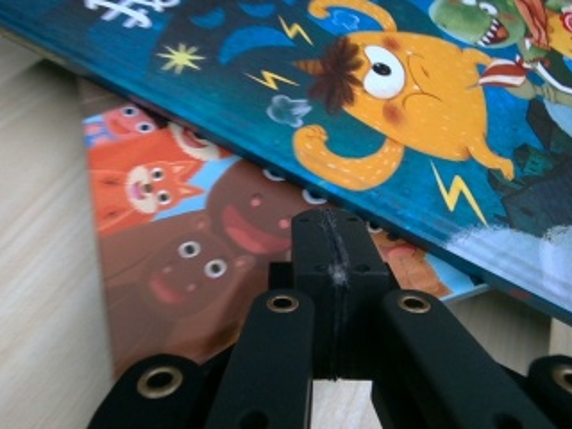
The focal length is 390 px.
> What's the distance from my viewpoint to the red animal book at x=179, y=242 in inches? Roughly is fine. Just the number.
5
> Looking at this photo, is the point at x=401, y=115 or the point at x=469, y=233 farther from where the picture was taken?
point at x=401, y=115
> The point at x=93, y=65 is how far from the camera in inches? Roughly is fine. Just the number.
6
> In this photo, does the point at x=567, y=242 lie less than 3 inches from the point the shot was taken from? True or false?
False
> Guess how far the point at x=243, y=269 is from the lens. Measure in inches. Roughly is fine. Just the number.
5
